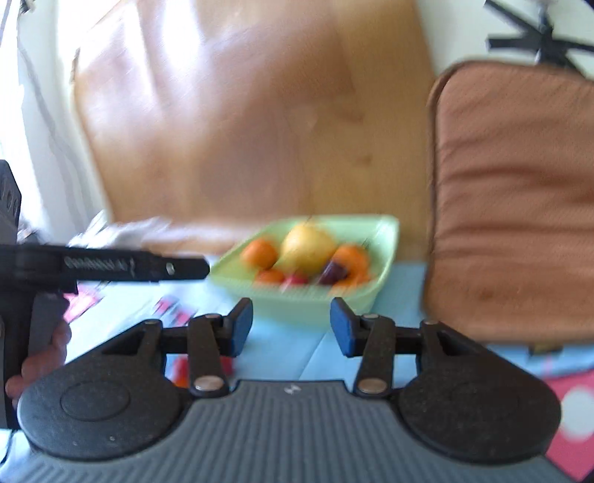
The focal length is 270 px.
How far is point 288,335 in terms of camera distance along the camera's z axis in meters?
0.228

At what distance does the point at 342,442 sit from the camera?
39 millimetres

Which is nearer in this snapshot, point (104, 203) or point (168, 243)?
point (168, 243)

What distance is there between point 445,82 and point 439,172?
10.0cm

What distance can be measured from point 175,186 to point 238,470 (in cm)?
48.9

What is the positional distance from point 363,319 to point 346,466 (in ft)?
0.212

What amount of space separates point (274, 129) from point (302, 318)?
23.3 centimetres

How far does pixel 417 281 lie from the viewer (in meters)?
0.266

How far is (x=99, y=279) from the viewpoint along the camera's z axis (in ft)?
0.388

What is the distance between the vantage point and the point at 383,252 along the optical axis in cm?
28.0

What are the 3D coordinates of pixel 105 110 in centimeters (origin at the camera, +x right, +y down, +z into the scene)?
(-39.8, -27.6, 45.3)

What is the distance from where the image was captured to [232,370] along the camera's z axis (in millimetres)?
200

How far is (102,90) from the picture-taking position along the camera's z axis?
428 millimetres

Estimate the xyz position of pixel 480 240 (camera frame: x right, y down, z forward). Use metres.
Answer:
(0.213, 0.002, 0.257)

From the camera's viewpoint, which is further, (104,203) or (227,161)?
(104,203)

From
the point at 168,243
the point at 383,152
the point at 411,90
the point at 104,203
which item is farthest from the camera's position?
the point at 104,203

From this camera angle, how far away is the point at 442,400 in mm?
44

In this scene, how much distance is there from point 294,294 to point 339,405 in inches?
5.87

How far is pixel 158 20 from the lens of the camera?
30.6cm

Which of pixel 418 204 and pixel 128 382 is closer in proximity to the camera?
pixel 128 382

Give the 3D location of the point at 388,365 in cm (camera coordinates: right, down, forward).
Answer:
(2.6, 3.3, 6.4)

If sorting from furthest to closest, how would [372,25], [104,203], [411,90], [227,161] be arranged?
[104,203], [227,161], [411,90], [372,25]

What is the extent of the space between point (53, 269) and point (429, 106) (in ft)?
1.100
